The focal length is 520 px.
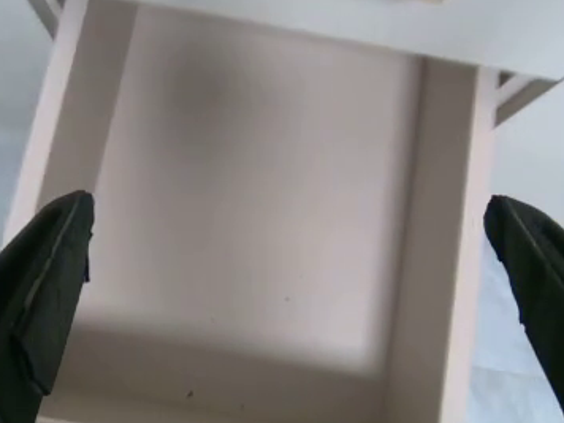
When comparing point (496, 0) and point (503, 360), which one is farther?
point (503, 360)

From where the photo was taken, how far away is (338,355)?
1.729 ft

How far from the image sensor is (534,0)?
1.142 feet

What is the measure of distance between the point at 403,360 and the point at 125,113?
0.367 m

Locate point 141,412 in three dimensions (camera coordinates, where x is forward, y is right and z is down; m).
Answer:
(0.452, -0.126, 0.179)

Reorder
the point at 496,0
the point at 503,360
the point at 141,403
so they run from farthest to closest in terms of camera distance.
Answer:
the point at 503,360
the point at 141,403
the point at 496,0

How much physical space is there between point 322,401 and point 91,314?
246mm

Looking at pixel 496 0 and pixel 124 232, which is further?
pixel 124 232

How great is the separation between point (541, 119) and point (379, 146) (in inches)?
6.04

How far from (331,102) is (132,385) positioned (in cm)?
35.2

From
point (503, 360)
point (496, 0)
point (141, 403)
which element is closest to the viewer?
point (496, 0)

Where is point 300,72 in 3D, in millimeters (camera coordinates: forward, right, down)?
(557, 18, -147)

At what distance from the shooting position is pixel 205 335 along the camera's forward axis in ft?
1.698

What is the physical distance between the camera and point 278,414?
508 millimetres

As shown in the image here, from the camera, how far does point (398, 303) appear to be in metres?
0.533

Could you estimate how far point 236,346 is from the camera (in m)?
0.519

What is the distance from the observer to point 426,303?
0.464 m

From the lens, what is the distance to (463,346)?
0.412 metres

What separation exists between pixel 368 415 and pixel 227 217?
243 mm

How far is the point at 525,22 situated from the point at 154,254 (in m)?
0.377

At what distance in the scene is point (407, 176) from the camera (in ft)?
1.821

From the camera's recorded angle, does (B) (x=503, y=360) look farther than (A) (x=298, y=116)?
Yes

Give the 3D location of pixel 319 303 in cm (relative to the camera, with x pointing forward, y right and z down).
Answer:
(53.5, 3.7, 9.5)
